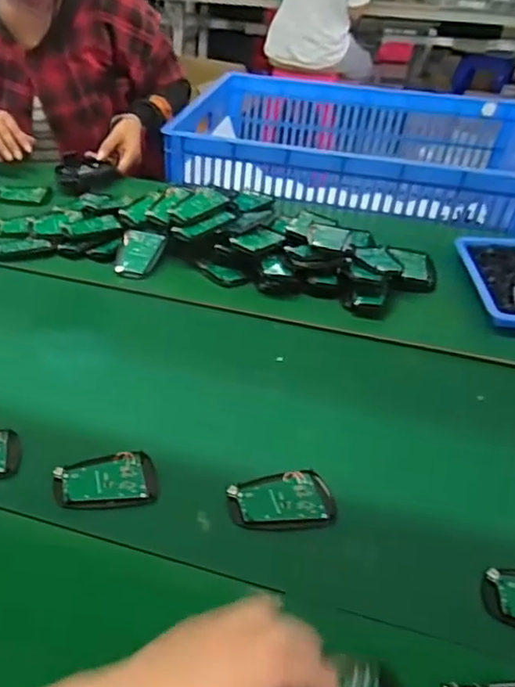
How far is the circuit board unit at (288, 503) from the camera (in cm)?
55.6
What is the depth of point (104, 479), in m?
0.56
